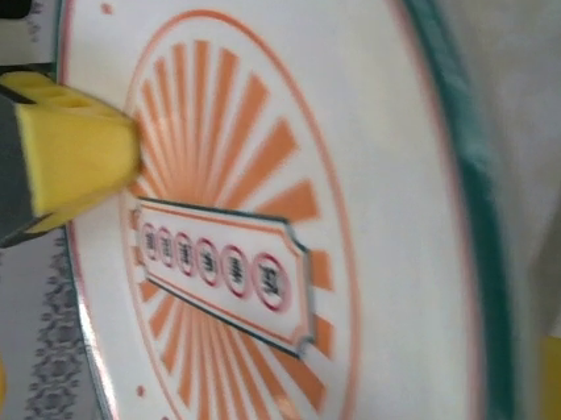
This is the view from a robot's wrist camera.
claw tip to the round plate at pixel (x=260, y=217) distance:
27 mm
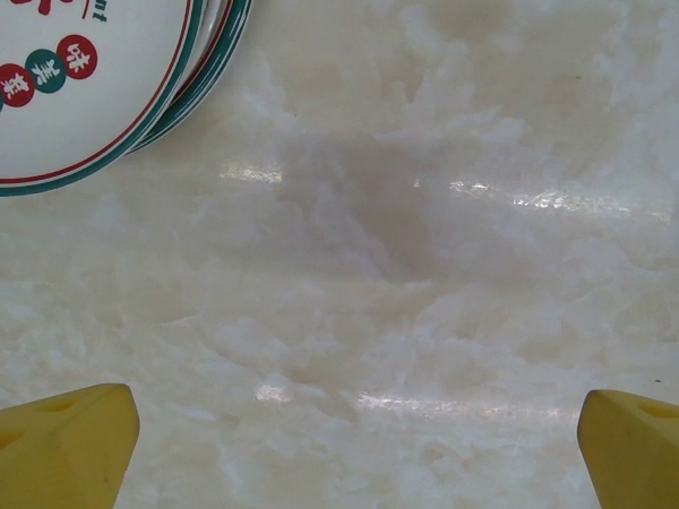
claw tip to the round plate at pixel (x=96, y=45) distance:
174 mm
